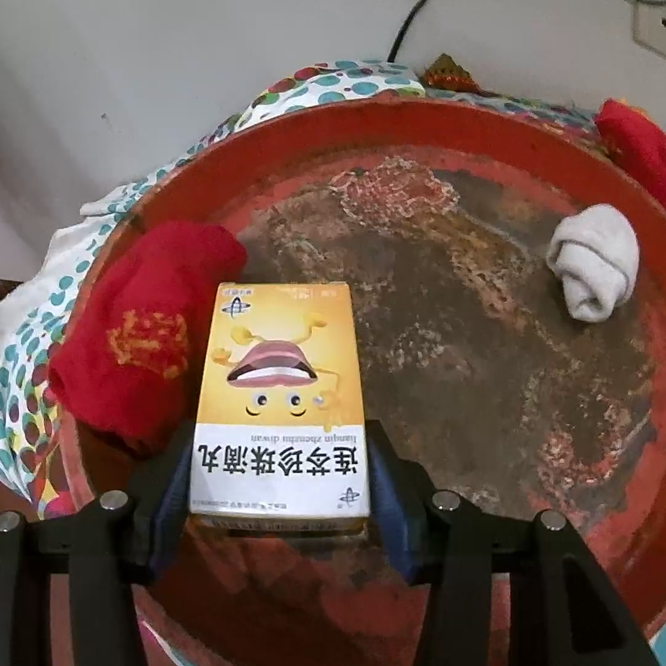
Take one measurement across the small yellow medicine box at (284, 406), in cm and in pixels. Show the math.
Real span ≈ 5.1 cm
Edges: (199, 408), (362, 406)
Span in pixels = √((362 − 199)² + (408 − 406)²) = 163 px
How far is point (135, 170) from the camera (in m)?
0.59
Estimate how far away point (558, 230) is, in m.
0.15
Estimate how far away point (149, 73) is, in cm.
42.7
